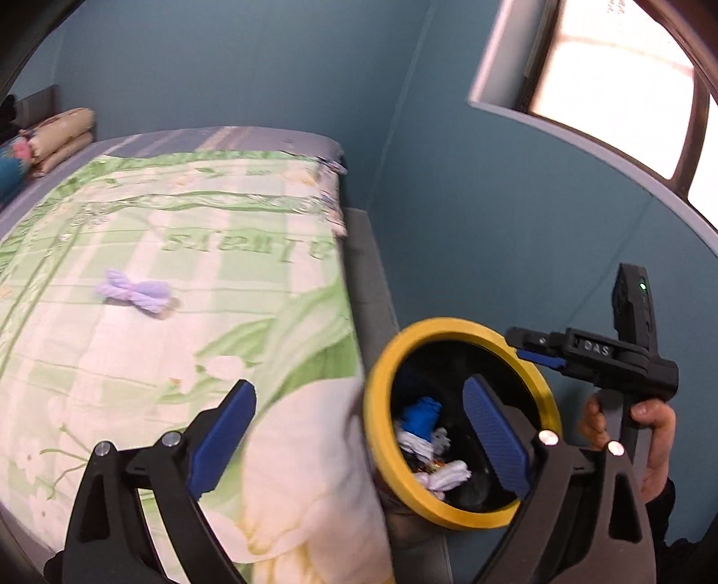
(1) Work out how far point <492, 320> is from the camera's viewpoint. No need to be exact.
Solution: Approximately 0.58 m.
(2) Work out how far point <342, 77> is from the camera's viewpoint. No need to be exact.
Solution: Approximately 1.15 m.
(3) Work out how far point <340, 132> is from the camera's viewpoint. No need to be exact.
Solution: Approximately 1.40 m.
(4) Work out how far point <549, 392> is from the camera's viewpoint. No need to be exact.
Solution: Approximately 0.31 m.
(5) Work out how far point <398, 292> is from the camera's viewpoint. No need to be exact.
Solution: Approximately 1.14 m.
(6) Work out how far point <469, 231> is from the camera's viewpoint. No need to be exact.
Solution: Approximately 0.68 m.
